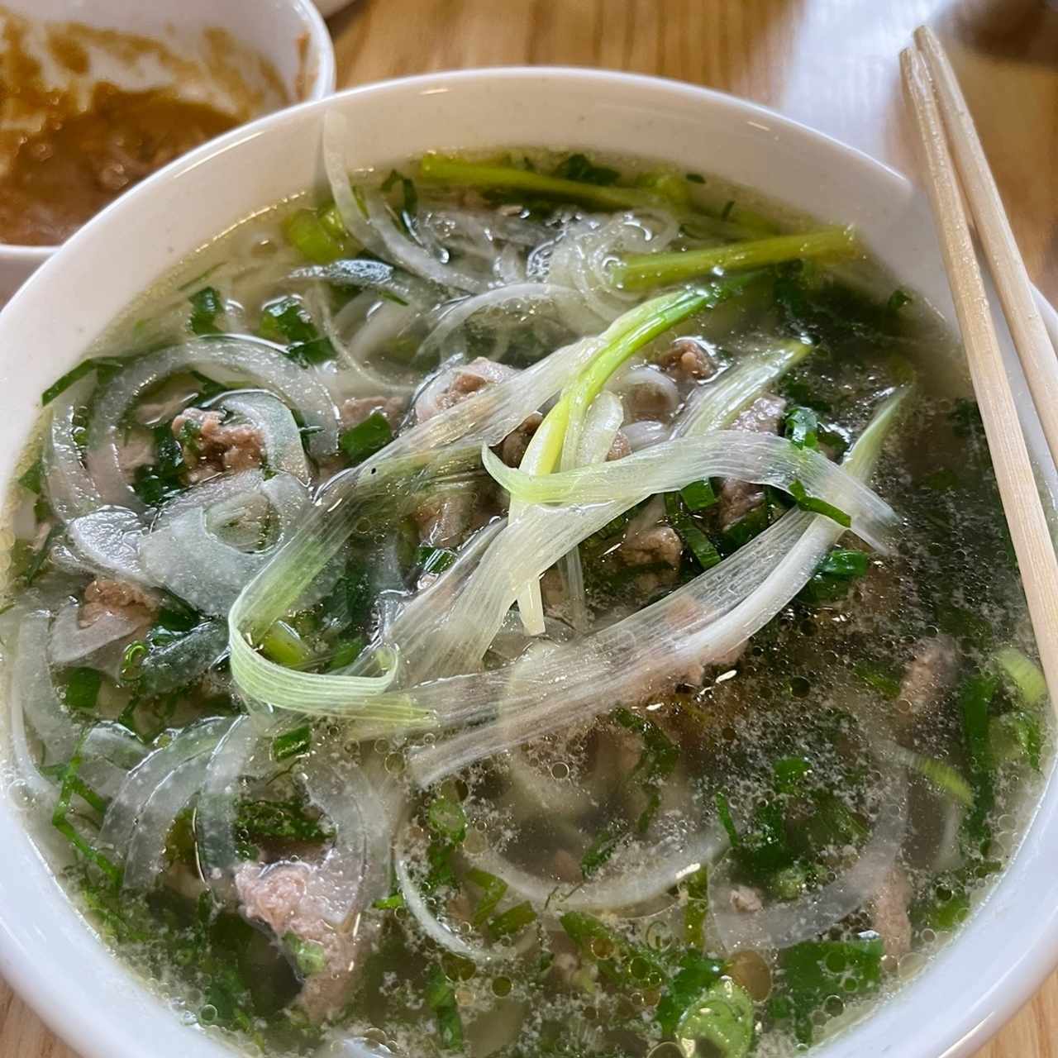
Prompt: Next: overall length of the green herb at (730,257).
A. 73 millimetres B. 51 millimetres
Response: B

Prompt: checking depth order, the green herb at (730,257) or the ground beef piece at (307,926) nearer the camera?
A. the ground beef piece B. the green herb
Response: A

